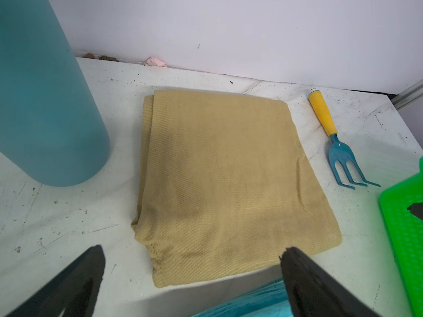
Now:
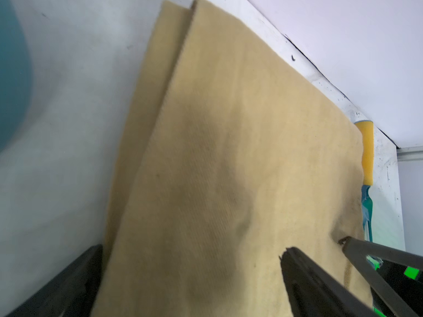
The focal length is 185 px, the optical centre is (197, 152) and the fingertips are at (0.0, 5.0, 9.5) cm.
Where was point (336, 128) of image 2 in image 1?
[258, 107]
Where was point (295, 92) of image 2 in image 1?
[215, 101]
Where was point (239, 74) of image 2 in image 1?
[181, 108]
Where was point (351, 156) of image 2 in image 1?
[281, 118]
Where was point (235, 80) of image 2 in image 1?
[179, 111]
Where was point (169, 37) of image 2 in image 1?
[150, 108]
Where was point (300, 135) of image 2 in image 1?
[229, 120]
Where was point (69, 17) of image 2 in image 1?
[118, 116]
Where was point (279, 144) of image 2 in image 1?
[215, 128]
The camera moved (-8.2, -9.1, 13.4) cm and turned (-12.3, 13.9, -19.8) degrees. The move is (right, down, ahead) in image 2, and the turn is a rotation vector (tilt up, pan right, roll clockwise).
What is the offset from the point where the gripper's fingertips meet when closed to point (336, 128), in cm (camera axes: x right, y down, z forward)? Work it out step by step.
In image 1: (258, 107)
Lens distortion: small
Without the rotation = (258, 107) rotated by (12.3, -13.9, 19.8) degrees = (232, 83)
Shift in x = 232 - 336 = -104 px
Pixels from centre = 232 - 197 = 35 px
Depth = (focal length × move right - pixels from centre × move ahead) / shift = (185 × (-8.2) - 35 × 13.4) / (-104) = (-1517 - 469) / (-104) = -1986 / (-104) = 19.1 cm
Right of the camera = (x - centre x) × depth / focal length = (336 - 197) × 19.1 / 185 = 14.4 cm
Down from the camera = (y - centre y) × depth / focal length = (128 - 152) × 19.1 / 185 = -2.5 cm
From the fingertips = (right, down, depth) - fingertips = (14.4, -2.5, 19.1) - (0.0, 5.0, 9.5) = (14.4, -7.5, 9.6) cm
If I closed now, would that point be between the fingertips? no
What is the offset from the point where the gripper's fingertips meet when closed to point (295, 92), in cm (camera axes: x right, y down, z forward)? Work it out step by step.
In image 1: (215, 101)
Lens distortion: small
Without the rotation = (215, 101) rotated by (12.3, -13.9, 19.8) degrees = (195, 58)
Shift in x = 195 - 295 = -100 px
Pixels from centre = 195 - 197 = -2 px
Depth = (focal length × move right - pixels from centre × move ahead) / shift = (185 × (-8.2) - (-2) × 13.4) / (-100) = (-1517 - (-26.8)) / (-100) = -1490.2 / (-100) = 14.9 cm
Right of the camera ≈ 7.9 cm
Down from the camera ≈ -4.6 cm
From the fingertips = (right, down, depth) - fingertips = (7.9, -4.6, 14.9) - (0.0, 5.0, 9.5) = (7.9, -9.6, 5.4) cm
If I closed now, would that point be between the fingertips? no
